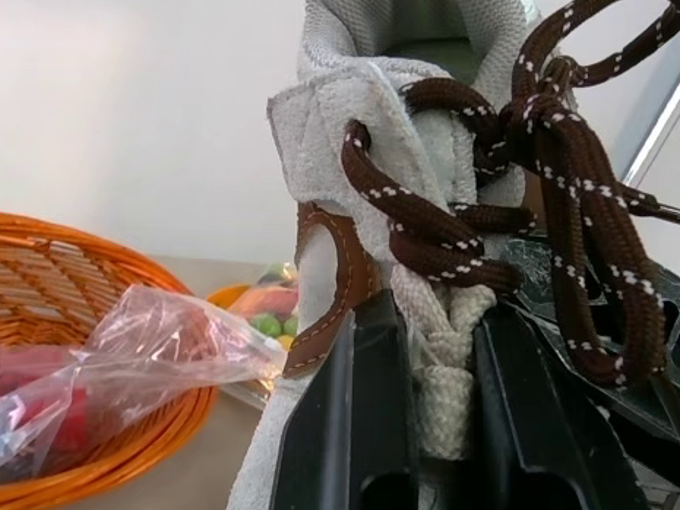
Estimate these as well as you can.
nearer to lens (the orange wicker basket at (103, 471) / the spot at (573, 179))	the spot at (573, 179)
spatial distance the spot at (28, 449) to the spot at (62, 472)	2.2 cm
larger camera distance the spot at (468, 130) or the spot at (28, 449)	the spot at (28, 449)
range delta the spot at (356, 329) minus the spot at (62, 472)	-21.6 cm
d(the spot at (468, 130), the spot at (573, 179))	2.2 cm
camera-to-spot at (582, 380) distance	6.8 cm
